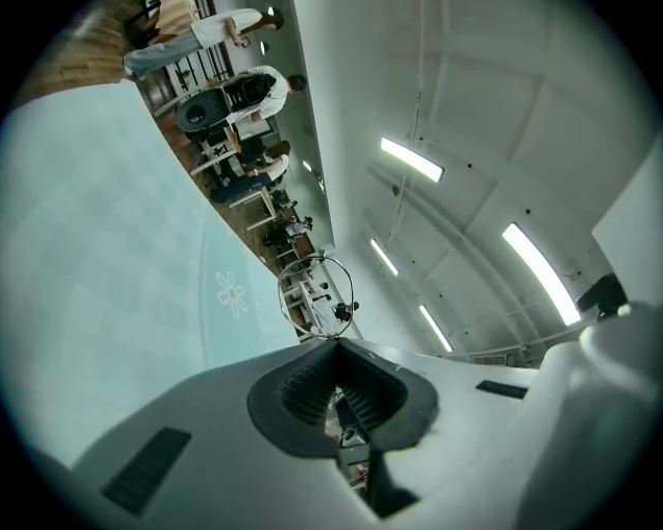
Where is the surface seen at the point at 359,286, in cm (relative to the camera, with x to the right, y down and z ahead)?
(80.3, 61.2, 442.6)

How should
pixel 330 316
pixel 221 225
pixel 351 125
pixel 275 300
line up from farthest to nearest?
pixel 351 125 → pixel 330 316 → pixel 275 300 → pixel 221 225

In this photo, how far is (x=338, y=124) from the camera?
8.232 feet

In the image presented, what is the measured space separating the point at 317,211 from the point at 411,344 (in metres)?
4.678

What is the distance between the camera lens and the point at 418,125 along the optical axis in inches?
80.71

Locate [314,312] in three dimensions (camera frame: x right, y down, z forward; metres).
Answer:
(-0.217, 0.618, 1.995)

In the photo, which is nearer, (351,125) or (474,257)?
(474,257)

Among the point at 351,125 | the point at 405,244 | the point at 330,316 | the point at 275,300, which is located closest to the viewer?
the point at 275,300

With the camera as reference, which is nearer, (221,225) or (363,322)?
(221,225)

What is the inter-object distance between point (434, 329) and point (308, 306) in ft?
8.382

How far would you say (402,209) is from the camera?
10.876 ft

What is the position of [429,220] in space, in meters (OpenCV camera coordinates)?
(1.879, -0.849, 2.671)

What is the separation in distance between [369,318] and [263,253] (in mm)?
3059

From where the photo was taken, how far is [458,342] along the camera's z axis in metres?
2.754

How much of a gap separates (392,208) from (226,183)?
3633 mm

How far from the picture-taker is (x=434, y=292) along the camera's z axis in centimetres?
332.7

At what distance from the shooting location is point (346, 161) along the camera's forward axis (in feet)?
10.595

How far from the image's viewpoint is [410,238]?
11.615 ft

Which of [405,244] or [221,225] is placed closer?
[221,225]

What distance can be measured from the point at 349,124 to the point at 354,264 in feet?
12.022

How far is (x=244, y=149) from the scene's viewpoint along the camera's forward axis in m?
1.934

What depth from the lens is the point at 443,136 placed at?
1787mm

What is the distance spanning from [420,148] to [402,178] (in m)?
0.759
